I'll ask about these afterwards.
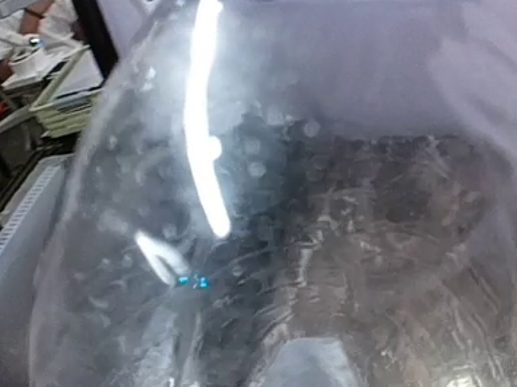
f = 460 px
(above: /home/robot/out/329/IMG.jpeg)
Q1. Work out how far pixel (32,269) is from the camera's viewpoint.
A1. About 61.1cm

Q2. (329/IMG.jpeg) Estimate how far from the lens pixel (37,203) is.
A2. About 73.9cm

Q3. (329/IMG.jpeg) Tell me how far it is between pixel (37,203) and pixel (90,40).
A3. About 28.8cm

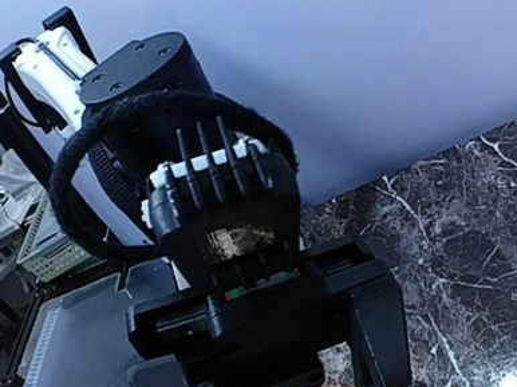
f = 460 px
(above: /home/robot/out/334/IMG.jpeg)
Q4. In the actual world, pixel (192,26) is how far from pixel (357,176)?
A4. About 34.5cm

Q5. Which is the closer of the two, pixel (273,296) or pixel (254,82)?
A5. Pixel (273,296)

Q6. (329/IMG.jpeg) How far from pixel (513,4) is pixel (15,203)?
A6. About 86.2cm

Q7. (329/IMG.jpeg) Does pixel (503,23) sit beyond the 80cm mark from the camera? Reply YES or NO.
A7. NO

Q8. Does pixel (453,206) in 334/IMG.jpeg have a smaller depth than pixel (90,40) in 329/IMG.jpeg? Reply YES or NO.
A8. YES

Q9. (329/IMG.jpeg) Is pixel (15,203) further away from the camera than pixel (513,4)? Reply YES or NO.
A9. YES

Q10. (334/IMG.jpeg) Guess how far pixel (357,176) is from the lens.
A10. About 71.9cm

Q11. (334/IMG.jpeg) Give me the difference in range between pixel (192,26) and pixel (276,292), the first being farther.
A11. About 41.6cm

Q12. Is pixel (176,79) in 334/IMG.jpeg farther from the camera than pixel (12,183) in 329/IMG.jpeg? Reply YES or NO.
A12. NO

